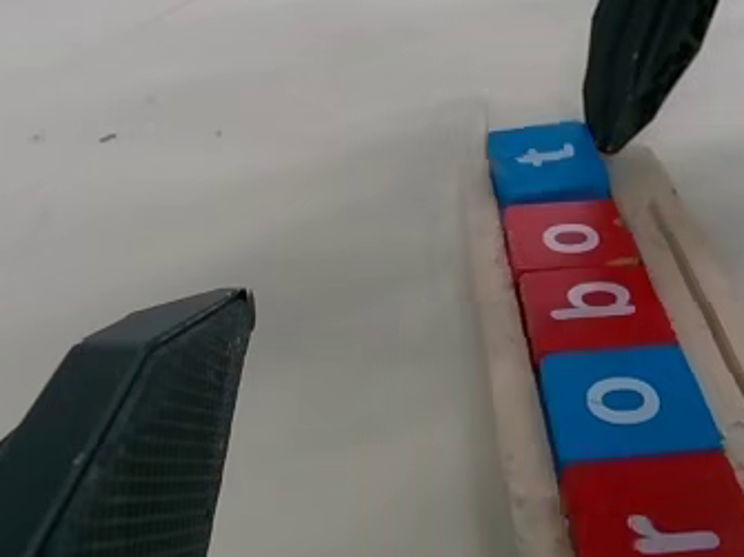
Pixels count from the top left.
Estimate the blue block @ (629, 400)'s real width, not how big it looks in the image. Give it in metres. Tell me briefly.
Close to 0.033 m.
